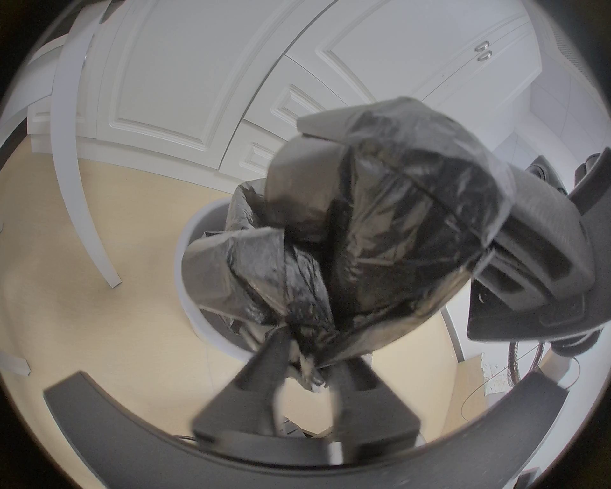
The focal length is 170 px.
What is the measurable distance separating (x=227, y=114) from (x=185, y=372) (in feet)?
1.882

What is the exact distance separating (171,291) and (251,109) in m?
0.457

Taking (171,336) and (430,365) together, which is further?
(430,365)

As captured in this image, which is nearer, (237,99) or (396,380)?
(237,99)

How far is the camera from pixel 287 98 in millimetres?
319

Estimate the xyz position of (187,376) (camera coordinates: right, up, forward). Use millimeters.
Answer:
(-221, -248, 214)

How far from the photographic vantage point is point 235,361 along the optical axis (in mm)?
286

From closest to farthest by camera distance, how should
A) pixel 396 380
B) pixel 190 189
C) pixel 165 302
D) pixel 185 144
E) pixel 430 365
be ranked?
pixel 165 302, pixel 185 144, pixel 190 189, pixel 396 380, pixel 430 365

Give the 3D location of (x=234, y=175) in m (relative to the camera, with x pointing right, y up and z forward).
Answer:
(-0.226, 0.221, 0.483)

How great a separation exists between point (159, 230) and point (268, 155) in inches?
14.41

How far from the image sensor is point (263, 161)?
0.467 metres

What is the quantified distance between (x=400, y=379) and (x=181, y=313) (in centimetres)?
87.6

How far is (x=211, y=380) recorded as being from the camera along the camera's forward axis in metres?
0.236

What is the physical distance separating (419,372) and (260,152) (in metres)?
1.302

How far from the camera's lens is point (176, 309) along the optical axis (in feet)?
0.892

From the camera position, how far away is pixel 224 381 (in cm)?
25.1

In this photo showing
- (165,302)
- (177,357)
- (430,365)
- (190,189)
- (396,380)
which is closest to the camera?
(177,357)

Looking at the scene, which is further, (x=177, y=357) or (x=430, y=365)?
(x=430, y=365)

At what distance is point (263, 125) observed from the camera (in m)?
0.365

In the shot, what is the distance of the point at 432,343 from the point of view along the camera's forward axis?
0.992 metres

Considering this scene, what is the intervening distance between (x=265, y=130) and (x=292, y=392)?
2.210 ft

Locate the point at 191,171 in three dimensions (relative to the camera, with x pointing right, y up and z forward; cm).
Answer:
(-35.0, 22.7, 42.0)

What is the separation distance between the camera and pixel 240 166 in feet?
1.509
